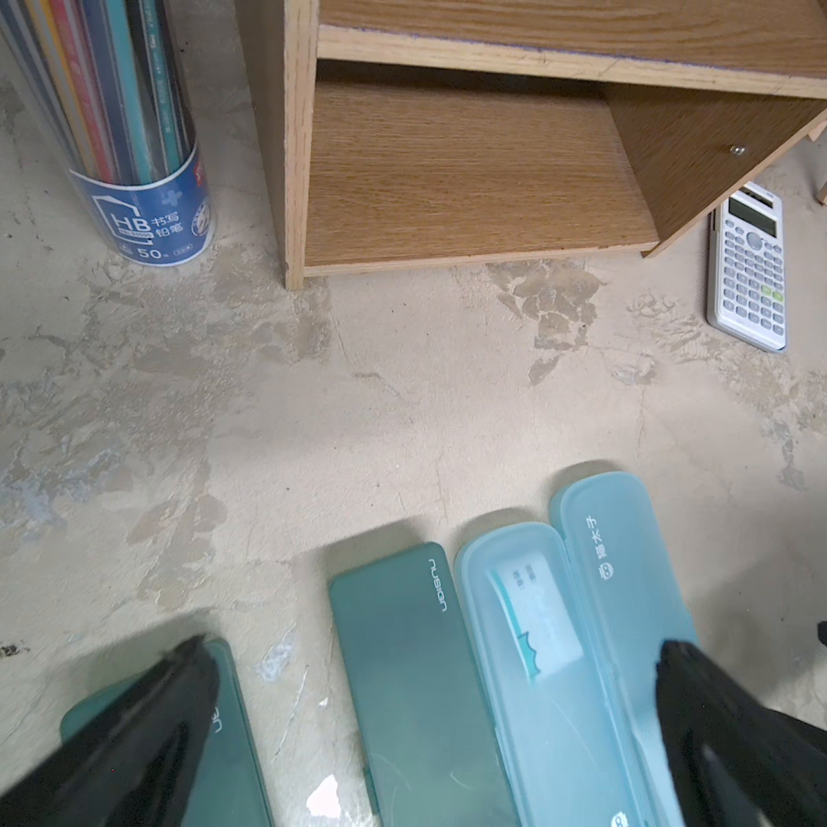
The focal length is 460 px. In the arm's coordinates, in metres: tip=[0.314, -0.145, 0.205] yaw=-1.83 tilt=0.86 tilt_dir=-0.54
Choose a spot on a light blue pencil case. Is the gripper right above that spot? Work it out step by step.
Light blue pencil case: at (569, 590)
Spot straight below the gripper: (346, 613)
Offset right in the image ≈ 0.139 m
Offset up in the image ≈ 0.009 m
Image right, in the arm's axes = (cos(yaw), sin(yaw)) = (cos(-1.83), sin(-1.83)) = (-0.256, -0.967)
Image up, in the arm's axes = (-sin(yaw), cos(yaw)) = (0.967, -0.256)
Move = offset right × image right + offset up × image up = 0.139 × (-0.256, -0.967) + 0.009 × (0.967, -0.256) = (-0.027, -0.137) m
Target = tip + move = (0.314, -0.145) + (-0.027, -0.137) = (0.287, -0.282) m
Length of the move = √((-0.027)² + (-0.137)²) = 0.140 m
Lined up (within 0.02 m)? 0.140 ≥ 0.02, so no
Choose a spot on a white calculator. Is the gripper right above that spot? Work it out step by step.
White calculator: at (744, 308)
Spot straight below the gripper: (346, 613)
Offset right in the image ≈ 0.336 m
Offset up in the image ≈ 0.228 m
Image right, in the arm's axes = (cos(yaw), sin(yaw)) = (cos(-1.83), sin(-1.83)) = (-0.256, -0.967)
Image up, in the arm's axes = (-sin(yaw), cos(yaw)) = (0.967, -0.256)
Move = offset right × image right + offset up × image up = 0.336 × (-0.256, -0.967) + 0.228 × (0.967, -0.256) = (0.134, -0.383) m
Target = tip + move = (0.314, -0.145) + (0.134, -0.383) = (0.448, -0.528) m
Length of the move = √(0.134² + (-0.383)²) = 0.406 m
Lined up (within 0.02 m)? 0.406 ≥ 0.02, so no
